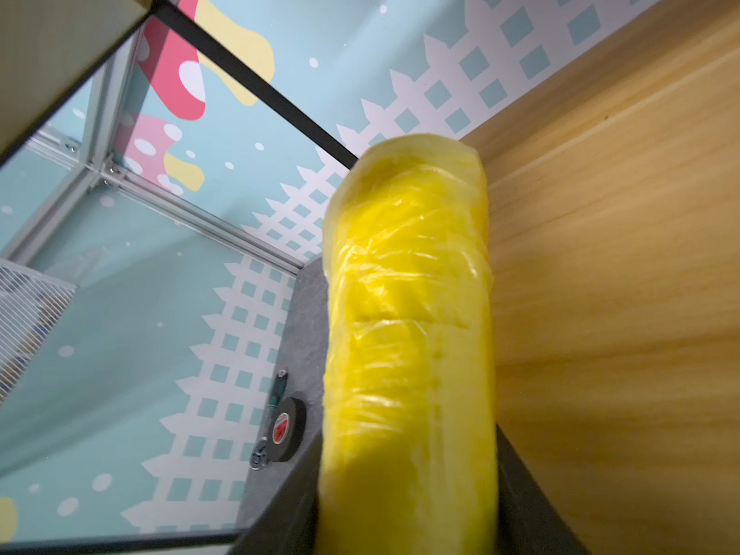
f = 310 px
> Under 6cm from my fingertips to the yellow roll at [410, 312]?
yes
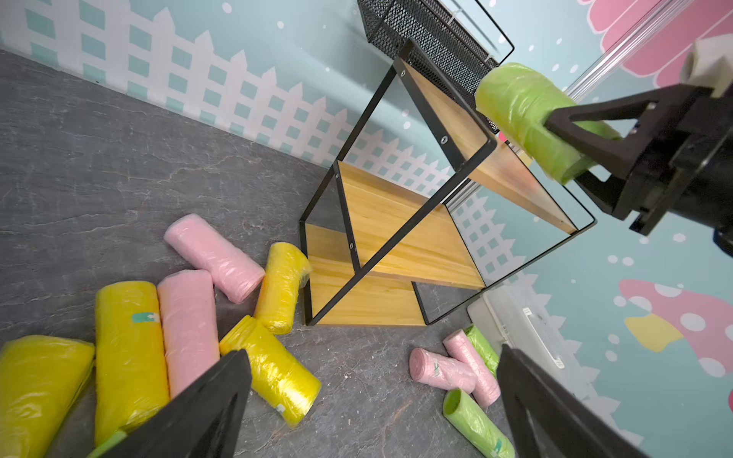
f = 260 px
> Under 50cm from my fingertips to the yellow rolls at [130, 348]?
yes
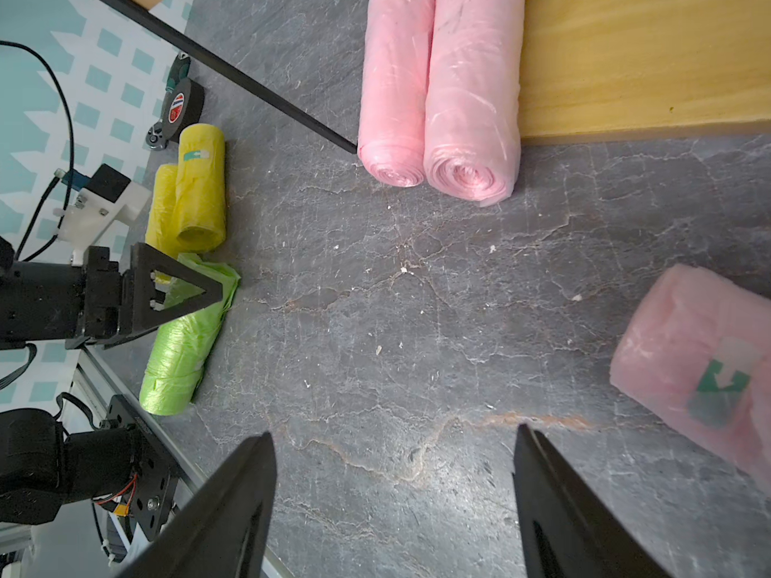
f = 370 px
> Under 60cm from my fingertips to the yellow roll at [203, 194]?
yes
